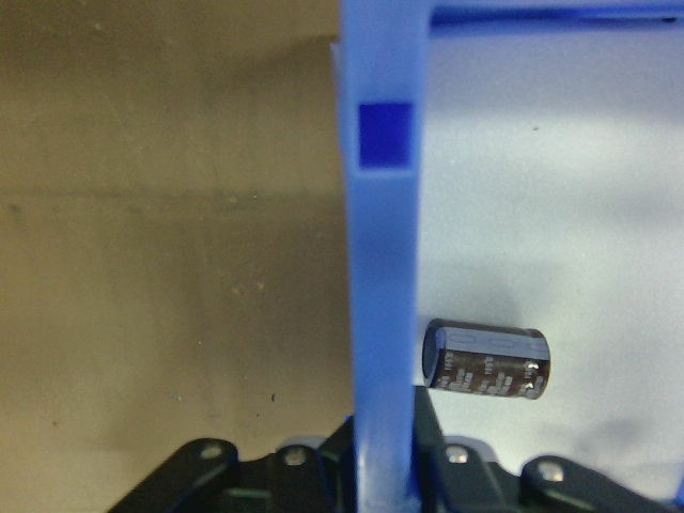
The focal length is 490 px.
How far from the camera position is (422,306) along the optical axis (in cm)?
26.6

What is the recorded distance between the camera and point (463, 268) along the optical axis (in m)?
0.257

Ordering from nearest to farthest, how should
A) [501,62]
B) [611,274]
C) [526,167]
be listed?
[501,62], [526,167], [611,274]

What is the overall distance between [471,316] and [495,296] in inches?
0.67

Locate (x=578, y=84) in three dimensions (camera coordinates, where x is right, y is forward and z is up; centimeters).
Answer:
(10.2, 21.8, 7.6)

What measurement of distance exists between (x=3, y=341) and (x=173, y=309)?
98 mm

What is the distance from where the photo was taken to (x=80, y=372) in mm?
283

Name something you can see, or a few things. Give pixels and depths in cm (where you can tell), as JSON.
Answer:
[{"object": "printed cylinder", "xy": [485, 358], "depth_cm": 24.5}, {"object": "blue wall", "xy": [379, 321]}]

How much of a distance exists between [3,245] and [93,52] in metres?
0.110

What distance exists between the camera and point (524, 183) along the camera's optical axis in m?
0.237

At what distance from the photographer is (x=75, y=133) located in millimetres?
224

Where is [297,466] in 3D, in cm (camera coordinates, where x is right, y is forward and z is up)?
(-1.1, 10.9, -4.6)

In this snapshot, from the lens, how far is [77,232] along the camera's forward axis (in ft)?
0.806

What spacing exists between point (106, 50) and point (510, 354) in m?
0.232

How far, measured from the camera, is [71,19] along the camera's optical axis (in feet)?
0.668

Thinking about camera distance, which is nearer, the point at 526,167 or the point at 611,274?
the point at 526,167

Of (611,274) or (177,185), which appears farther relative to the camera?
(611,274)

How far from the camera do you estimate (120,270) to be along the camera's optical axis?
0.255 meters
